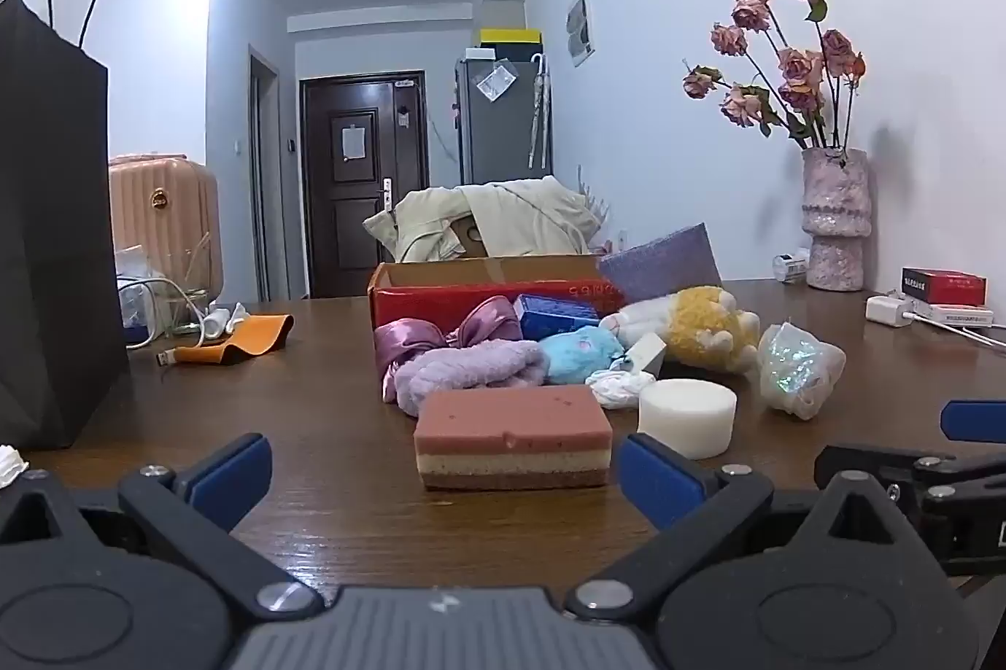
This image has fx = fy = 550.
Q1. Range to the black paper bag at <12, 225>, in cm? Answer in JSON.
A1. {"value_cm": 27.1}

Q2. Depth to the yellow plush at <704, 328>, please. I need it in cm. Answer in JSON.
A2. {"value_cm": 36.7}

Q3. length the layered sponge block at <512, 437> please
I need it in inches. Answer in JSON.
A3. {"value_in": 3.9}

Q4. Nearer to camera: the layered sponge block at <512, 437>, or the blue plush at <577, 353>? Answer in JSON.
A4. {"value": "layered sponge block"}

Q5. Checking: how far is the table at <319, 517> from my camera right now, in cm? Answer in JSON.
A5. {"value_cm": 24.5}

